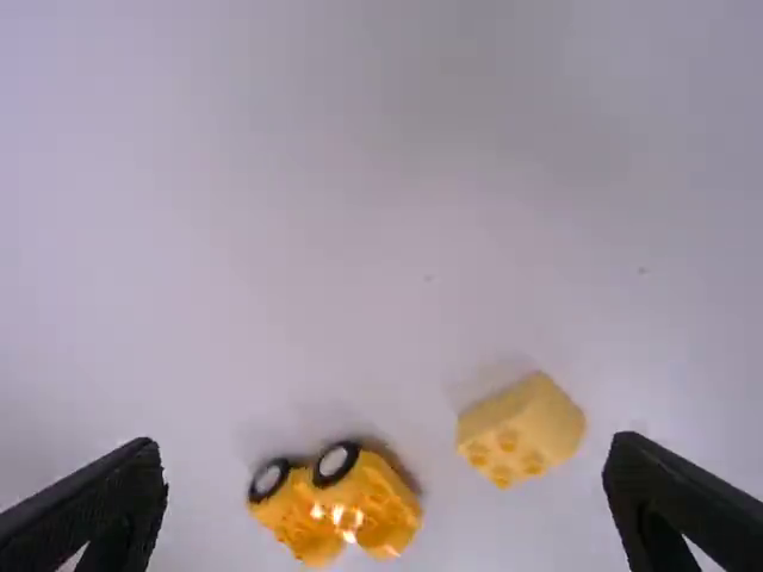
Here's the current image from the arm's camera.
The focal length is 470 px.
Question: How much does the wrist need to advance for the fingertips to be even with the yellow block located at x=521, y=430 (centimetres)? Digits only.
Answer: 7.9

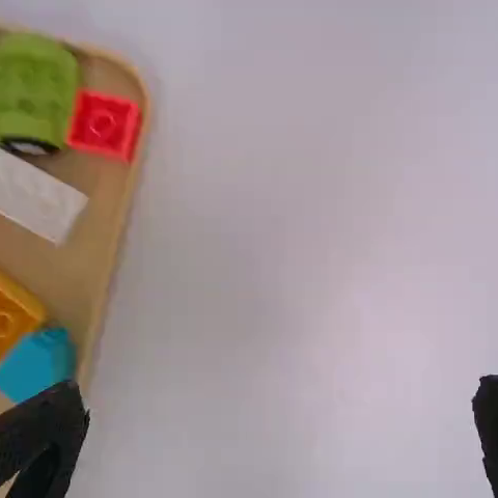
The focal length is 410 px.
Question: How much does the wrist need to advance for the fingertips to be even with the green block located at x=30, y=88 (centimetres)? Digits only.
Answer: 16.5

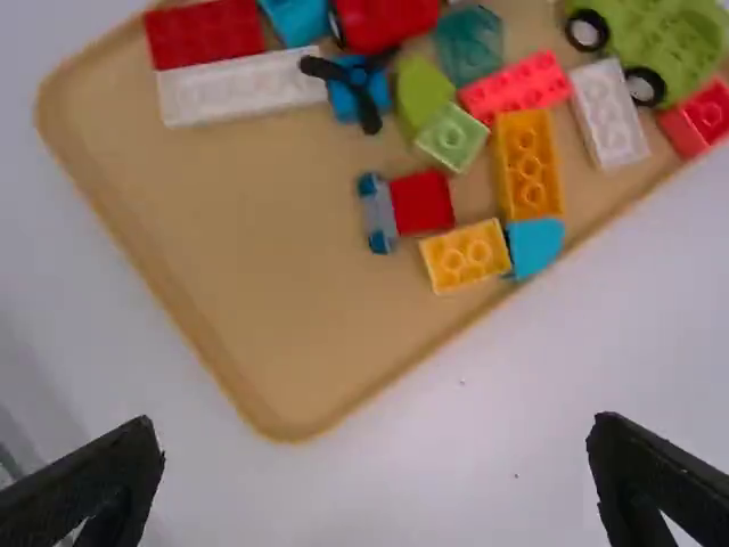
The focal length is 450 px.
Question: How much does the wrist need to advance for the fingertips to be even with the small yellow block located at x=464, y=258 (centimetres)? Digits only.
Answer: 16.9

